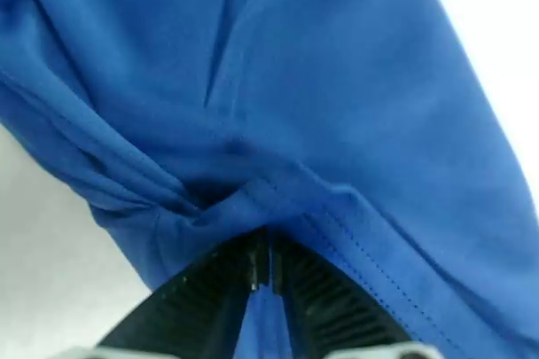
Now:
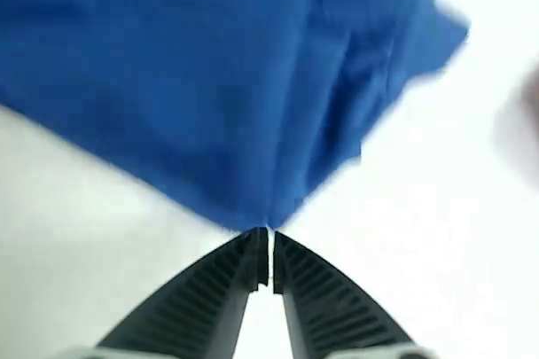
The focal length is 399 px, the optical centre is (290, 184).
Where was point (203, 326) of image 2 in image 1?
on the gripper
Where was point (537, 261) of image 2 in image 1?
out of view
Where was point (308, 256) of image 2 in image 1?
on the gripper
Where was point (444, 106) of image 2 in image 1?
out of view
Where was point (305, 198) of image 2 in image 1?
out of view
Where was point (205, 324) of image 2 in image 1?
on the gripper
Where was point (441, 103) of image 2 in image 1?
out of view
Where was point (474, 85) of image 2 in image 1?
out of view
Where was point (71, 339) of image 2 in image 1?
out of view
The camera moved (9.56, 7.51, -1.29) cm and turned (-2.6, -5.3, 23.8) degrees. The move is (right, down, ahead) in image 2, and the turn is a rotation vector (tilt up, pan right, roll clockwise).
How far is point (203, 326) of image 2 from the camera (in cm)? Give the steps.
In image 1: it moves with the camera, so can't triangulate
Depth ≈ 8.8 cm
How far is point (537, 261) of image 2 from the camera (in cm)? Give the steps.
In image 1: out of view, so can't triangulate
Depth ≈ 17.8 cm
